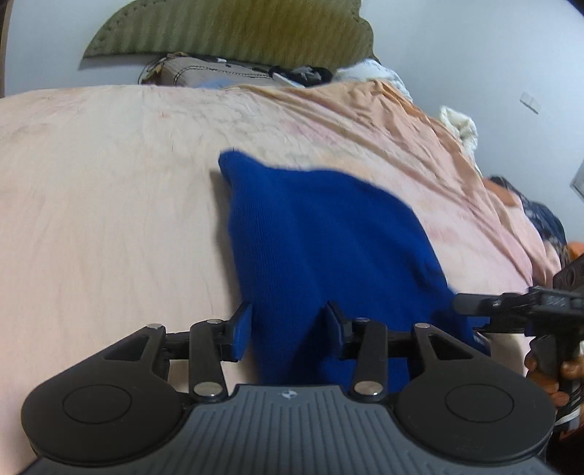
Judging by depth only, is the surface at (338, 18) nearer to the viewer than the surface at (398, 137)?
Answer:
no
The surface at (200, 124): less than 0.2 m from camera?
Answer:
no
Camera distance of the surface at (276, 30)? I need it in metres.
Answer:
1.185
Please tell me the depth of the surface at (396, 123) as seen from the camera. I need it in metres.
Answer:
0.655
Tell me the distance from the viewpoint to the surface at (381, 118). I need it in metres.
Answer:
0.670
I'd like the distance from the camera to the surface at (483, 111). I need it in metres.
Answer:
1.452
